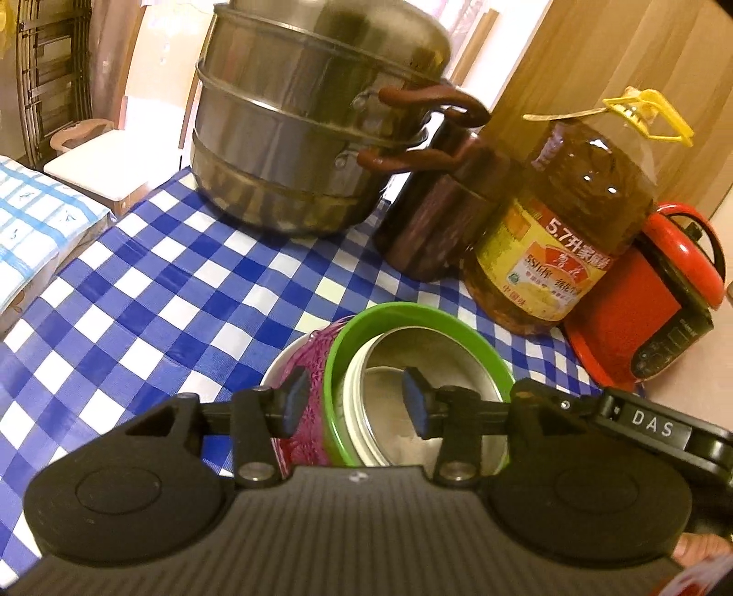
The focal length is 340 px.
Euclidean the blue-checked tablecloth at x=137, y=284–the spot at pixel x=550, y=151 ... 43.6 centimeters
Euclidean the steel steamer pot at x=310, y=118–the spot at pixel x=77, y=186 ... 91.2 centimeters
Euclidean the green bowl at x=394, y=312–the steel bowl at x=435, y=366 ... 5.2 centimeters
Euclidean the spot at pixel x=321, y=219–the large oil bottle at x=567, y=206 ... 26.7 centimeters
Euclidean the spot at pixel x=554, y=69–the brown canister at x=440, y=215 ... 27.9 centimeters
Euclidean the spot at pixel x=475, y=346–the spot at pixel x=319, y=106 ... 23.0 centimeters
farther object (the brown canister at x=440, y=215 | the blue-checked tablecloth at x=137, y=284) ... The brown canister
